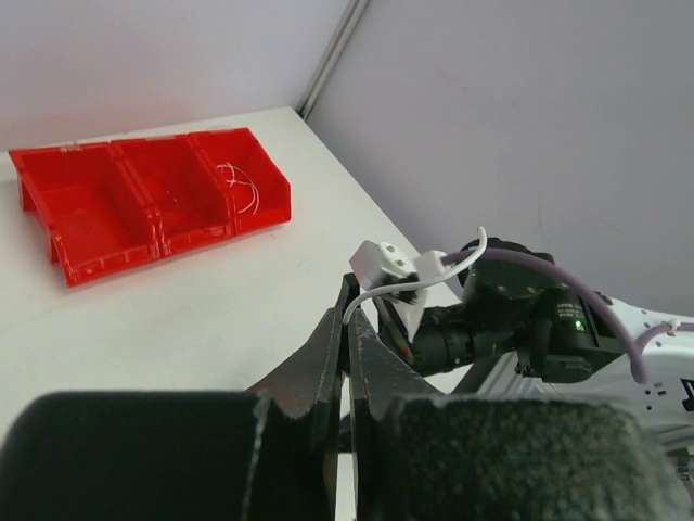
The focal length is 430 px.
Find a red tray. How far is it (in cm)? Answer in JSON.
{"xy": [121, 205], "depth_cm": 59.9}
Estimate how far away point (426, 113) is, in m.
0.858
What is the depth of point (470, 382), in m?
0.803
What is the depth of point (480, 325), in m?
0.345
